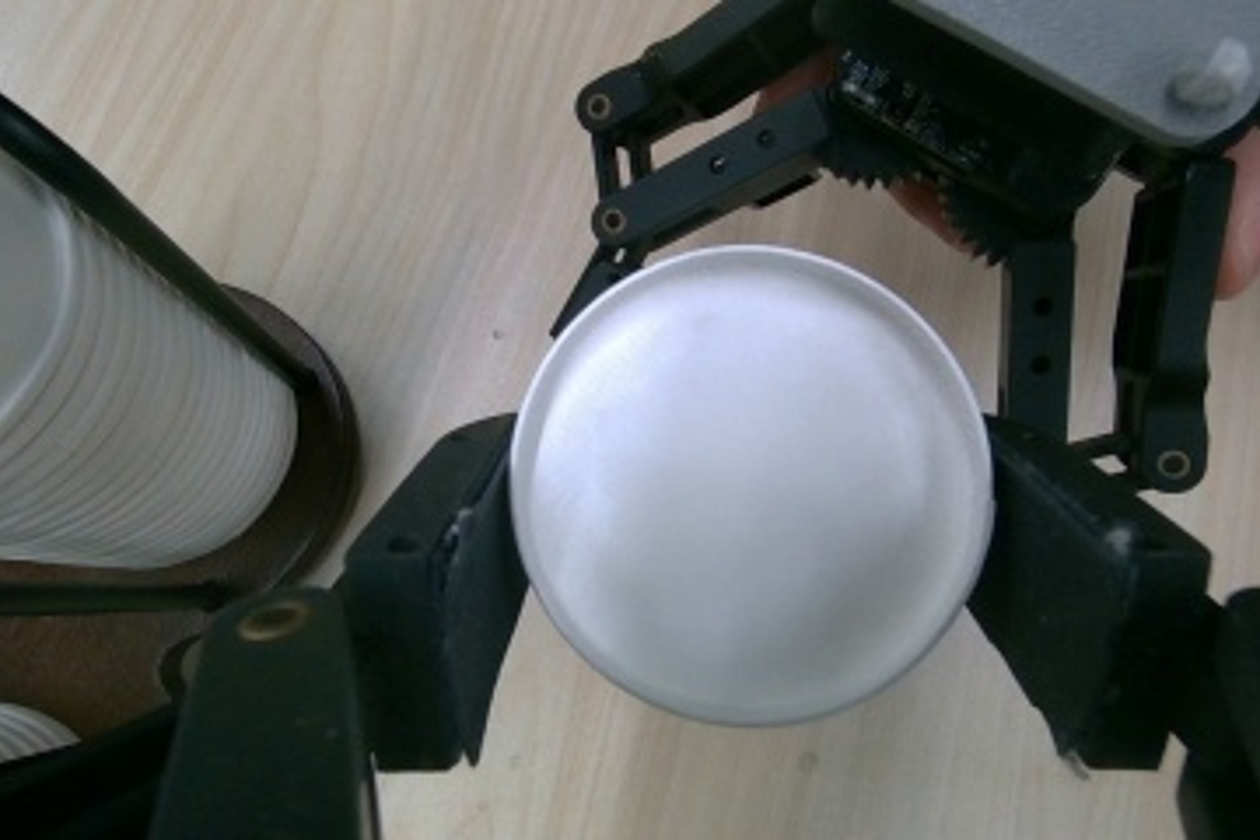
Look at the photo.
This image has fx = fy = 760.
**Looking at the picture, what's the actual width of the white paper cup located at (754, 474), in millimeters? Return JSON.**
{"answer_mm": 55}

